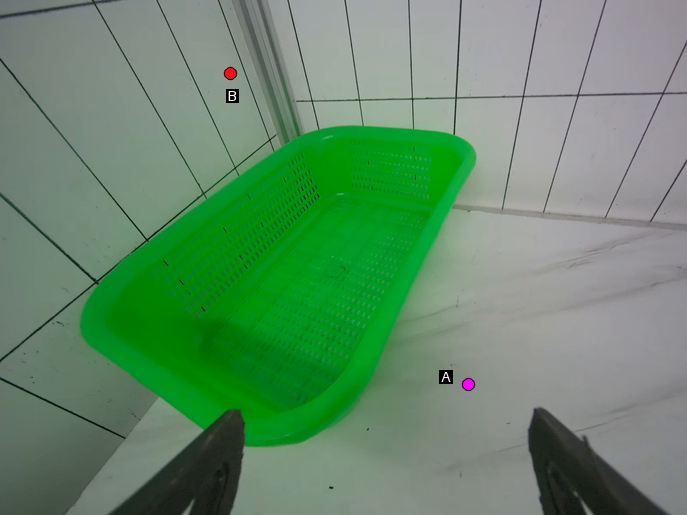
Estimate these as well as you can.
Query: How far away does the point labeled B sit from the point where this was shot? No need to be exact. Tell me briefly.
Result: 40 centimetres.
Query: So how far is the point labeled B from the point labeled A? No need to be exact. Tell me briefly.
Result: Roughly 44 centimetres in a straight line.
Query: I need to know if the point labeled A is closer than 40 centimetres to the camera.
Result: yes
